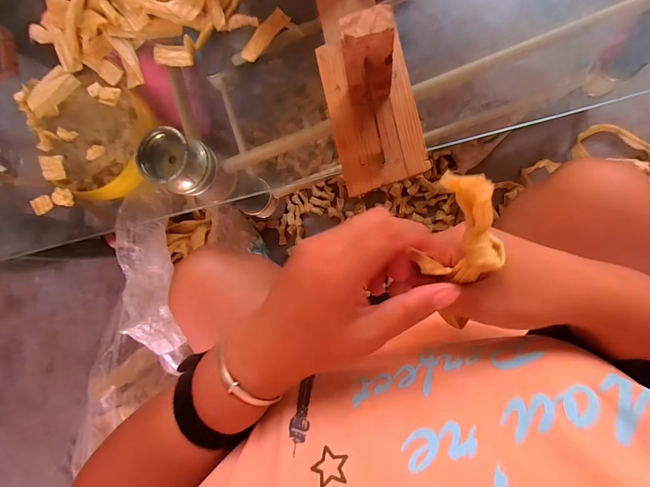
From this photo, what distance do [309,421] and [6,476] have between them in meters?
1.21

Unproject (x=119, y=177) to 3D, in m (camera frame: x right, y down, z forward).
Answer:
(-0.422, -0.137, 0.671)

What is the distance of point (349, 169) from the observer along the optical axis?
1.101 feet

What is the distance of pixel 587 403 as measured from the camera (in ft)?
0.63

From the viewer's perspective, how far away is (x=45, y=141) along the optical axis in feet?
1.39

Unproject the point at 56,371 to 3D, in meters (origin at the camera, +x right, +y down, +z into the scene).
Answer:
(-0.741, 0.353, 0.918)

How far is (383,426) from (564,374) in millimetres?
118

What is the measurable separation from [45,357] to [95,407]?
360 mm

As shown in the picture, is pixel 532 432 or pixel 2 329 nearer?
pixel 532 432

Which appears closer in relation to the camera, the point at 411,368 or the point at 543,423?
the point at 543,423

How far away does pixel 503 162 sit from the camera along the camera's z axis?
0.78 meters

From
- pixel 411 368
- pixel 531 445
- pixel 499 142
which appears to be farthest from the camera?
pixel 499 142

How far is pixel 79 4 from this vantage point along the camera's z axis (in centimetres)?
40.6

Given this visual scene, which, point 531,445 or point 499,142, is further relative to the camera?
point 499,142

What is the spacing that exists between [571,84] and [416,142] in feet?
1.67

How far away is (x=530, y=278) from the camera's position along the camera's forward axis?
19.7cm

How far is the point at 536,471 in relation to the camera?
0.17 meters

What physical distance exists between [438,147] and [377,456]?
0.68 m

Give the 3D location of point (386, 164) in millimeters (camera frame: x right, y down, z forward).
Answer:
(63, -81, 328)

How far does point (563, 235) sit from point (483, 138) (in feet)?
1.51

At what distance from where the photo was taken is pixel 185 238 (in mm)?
744

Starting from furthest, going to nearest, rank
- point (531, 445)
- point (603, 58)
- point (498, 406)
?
point (603, 58) → point (498, 406) → point (531, 445)

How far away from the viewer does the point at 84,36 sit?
1.345 ft
